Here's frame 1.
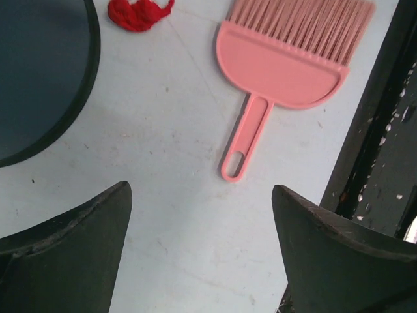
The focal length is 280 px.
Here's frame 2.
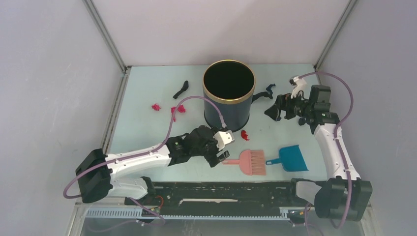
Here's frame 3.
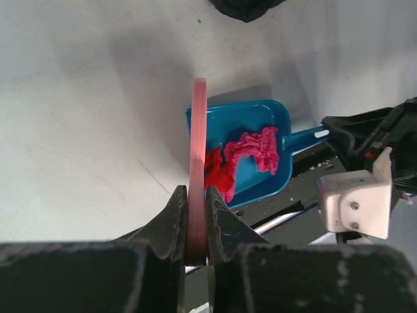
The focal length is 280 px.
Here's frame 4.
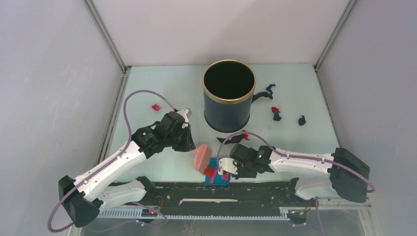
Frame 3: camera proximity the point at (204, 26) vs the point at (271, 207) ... The point at (204, 26)
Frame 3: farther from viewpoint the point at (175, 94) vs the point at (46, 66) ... The point at (175, 94)
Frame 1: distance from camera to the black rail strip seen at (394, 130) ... 249 mm
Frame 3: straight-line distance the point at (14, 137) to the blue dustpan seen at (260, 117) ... 245 mm
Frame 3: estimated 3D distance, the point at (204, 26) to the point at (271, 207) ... 235 mm
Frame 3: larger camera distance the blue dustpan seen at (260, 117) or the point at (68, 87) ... The blue dustpan seen at (260, 117)
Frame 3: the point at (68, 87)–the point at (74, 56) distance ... 26 mm
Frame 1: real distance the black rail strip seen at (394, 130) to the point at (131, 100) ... 239 mm
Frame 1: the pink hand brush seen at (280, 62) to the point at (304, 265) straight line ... 198 mm
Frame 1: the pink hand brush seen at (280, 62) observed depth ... 254 mm
